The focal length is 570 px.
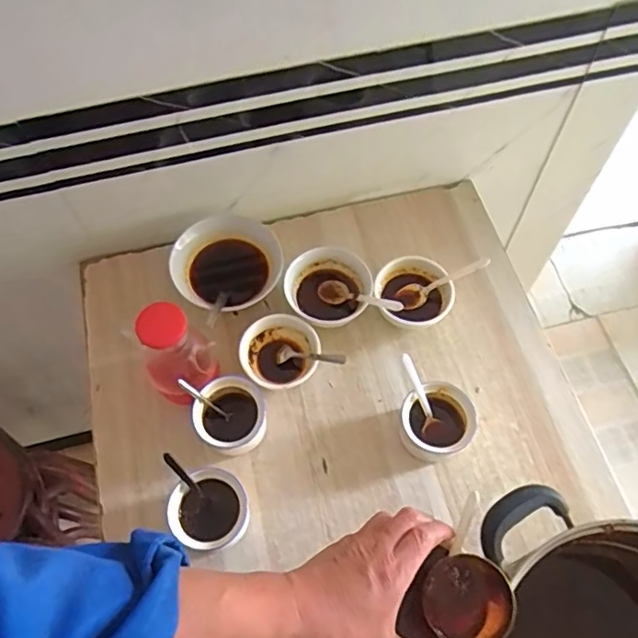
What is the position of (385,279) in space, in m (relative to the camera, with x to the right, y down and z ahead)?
(0.088, -0.053, 0.756)

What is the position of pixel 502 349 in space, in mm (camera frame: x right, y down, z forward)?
(241, 41, 751)

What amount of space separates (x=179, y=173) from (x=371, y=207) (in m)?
0.293

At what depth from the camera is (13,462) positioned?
32.60 inches

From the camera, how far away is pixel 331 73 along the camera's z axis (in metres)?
0.635

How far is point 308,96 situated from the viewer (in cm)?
65.8

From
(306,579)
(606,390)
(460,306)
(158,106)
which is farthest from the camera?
(606,390)

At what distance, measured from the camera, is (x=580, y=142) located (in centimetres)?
85.1

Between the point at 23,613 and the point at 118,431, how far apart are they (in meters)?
0.369

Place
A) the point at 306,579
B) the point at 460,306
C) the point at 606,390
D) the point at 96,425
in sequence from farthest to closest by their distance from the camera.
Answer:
the point at 606,390, the point at 460,306, the point at 96,425, the point at 306,579

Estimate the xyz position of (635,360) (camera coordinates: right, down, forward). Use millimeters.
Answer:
(842, 111, 1524)

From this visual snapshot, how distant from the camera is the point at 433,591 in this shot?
1.506 feet

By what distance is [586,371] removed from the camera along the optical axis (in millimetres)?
1521

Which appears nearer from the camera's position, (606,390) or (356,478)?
(356,478)

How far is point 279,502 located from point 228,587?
25.4 centimetres

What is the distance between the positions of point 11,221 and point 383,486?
570 millimetres

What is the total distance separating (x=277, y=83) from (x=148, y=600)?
523mm

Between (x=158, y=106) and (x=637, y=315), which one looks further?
(x=637, y=315)

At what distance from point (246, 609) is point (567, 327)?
4.548ft

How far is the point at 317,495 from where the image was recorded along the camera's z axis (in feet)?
2.180

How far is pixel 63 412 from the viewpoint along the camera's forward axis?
132.7cm

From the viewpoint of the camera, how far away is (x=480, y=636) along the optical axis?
1.474ft

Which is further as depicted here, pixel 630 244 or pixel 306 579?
pixel 630 244
